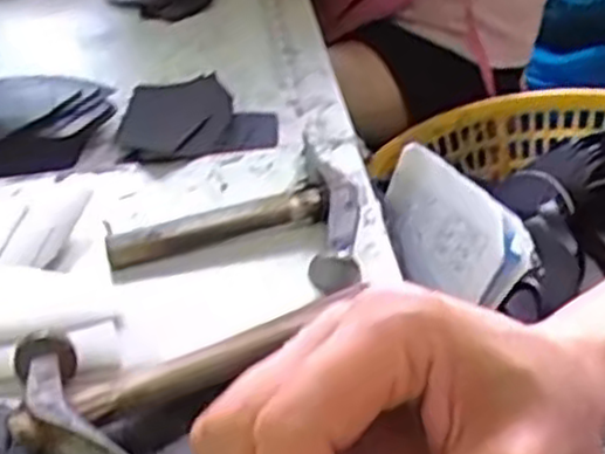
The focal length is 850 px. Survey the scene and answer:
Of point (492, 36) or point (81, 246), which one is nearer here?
point (81, 246)

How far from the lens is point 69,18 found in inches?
33.94

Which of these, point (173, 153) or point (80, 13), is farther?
point (80, 13)

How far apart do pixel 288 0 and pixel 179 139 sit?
291 millimetres

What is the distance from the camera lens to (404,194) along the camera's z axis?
60.6cm

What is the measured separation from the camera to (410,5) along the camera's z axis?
42.32 inches

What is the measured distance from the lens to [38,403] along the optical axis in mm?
382

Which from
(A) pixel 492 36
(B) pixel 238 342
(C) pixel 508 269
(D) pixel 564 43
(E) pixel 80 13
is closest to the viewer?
(B) pixel 238 342

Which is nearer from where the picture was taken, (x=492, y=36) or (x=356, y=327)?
(x=356, y=327)

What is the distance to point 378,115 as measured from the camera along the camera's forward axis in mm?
1108

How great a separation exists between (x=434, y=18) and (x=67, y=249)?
66.1 centimetres

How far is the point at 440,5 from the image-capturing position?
1.051 metres

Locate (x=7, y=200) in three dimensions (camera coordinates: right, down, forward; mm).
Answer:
(-201, -18, 571)

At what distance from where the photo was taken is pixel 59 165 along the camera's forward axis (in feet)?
2.134

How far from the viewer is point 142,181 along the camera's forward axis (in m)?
0.603

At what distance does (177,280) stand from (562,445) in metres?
0.340

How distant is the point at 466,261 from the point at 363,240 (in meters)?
0.066

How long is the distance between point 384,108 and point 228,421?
0.929 meters

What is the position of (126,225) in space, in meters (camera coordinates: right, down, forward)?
(-0.117, -0.001, 0.563)

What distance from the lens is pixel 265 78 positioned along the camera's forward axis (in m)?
0.745

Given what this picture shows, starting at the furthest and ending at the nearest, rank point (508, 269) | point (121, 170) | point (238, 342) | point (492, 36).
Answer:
point (492, 36)
point (121, 170)
point (508, 269)
point (238, 342)

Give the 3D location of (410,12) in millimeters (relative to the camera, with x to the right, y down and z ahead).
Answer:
(131, -262, 1050)

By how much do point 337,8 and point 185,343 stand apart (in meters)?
0.657
